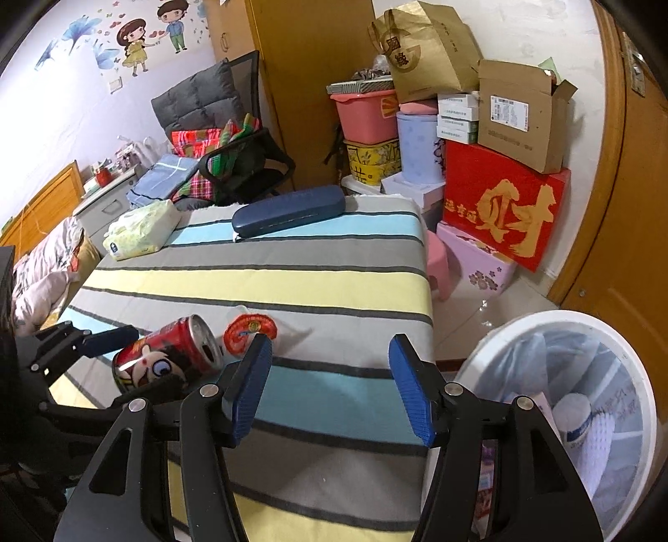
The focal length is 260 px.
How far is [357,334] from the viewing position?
18.9cm

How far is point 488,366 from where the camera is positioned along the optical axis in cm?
14.5

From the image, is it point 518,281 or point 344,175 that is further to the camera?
point 344,175

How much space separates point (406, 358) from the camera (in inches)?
3.76

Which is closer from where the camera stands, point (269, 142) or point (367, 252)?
point (367, 252)

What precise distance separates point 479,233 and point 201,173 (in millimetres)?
841

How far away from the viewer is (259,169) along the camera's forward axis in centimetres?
80.7

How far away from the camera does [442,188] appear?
780 mm

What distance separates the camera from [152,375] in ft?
0.461

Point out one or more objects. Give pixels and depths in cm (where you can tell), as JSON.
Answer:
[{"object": "small red-and-white wrapper", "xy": [249, 327], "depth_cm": 16.6}, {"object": "white bin", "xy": [563, 329]}]

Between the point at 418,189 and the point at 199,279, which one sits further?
the point at 418,189

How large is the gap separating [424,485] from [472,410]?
8.6cm

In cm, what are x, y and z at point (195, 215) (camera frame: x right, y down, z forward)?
(-22.9, -10.7, 39.8)

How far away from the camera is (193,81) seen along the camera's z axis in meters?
0.556

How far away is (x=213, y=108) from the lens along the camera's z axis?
622 millimetres

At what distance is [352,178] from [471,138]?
0.547 metres

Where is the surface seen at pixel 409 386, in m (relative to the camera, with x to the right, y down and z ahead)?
(0.031, 0.041, 0.086)

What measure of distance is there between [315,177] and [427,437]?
1064 millimetres
